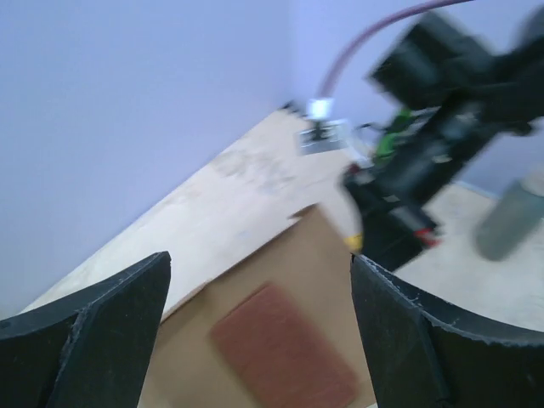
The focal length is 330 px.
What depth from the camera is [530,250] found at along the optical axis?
0.546 m

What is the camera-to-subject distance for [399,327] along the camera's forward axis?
0.091 meters

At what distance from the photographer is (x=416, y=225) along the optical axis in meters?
0.290

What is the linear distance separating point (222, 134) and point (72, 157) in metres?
0.305

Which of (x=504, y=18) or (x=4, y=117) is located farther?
(x=504, y=18)

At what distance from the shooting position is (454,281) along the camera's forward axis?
513mm

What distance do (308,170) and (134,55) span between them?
1.203 ft

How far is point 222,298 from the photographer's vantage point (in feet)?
1.172

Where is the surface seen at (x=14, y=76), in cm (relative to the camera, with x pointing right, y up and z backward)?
(-29.0, 14.3, -36.0)

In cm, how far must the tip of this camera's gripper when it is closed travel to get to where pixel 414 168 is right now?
19.5

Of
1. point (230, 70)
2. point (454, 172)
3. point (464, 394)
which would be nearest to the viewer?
point (464, 394)

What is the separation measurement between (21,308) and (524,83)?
666mm

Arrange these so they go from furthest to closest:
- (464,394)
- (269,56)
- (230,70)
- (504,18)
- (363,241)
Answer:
(269,56), (230,70), (504,18), (363,241), (464,394)

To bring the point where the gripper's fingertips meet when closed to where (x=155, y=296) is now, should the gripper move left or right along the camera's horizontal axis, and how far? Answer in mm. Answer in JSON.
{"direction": "left", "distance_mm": 40}

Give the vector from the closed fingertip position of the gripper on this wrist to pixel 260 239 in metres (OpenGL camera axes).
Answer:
(-0.021, -0.031, -0.419)

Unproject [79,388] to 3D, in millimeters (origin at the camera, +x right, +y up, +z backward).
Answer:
(-48, -44, -79)

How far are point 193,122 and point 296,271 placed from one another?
38.3cm

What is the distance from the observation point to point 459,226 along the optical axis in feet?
1.905

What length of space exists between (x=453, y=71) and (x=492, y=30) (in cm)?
36.5

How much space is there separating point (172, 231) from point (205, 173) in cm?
14.7

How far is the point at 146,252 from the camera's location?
21.81 inches

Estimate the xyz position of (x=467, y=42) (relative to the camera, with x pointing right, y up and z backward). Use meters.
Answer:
(0.147, 0.127, -0.253)

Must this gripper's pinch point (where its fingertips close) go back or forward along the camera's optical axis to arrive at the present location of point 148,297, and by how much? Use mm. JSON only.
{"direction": "back", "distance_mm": 26}

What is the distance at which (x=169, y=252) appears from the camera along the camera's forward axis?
1.816 ft

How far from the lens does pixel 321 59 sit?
73.2 cm

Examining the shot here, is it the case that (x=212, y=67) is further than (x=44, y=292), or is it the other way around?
(x=212, y=67)

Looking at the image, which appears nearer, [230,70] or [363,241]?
[363,241]
